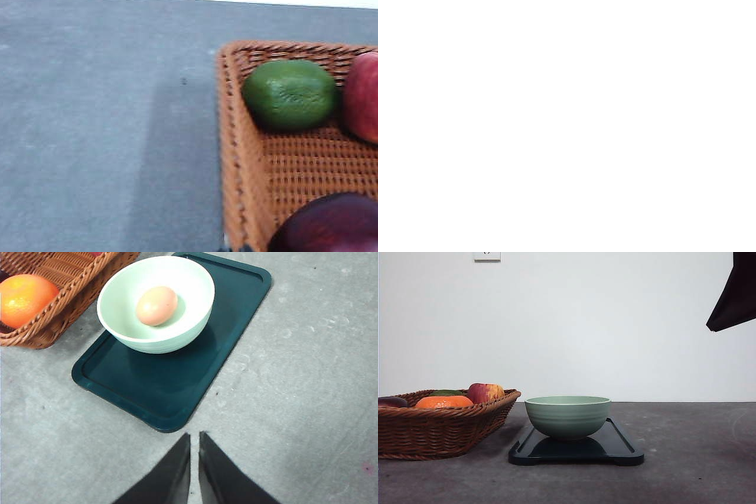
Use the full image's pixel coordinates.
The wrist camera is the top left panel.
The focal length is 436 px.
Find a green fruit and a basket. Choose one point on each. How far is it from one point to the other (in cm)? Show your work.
Green fruit: at (290, 94), depth: about 33.6 cm
Basket: at (241, 155), depth: about 24.4 cm
Gap across the image: about 6.0 cm
Depth gap = 33.6 - 24.4 = 9.2 cm
Total distance = sqrt(gap across the image^2 + depth gap^2) = sqrt(6.0^2 + 9.2^2) = 11.0 cm
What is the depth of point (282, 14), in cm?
66.2
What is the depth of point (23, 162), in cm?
33.0
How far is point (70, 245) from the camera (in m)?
0.267
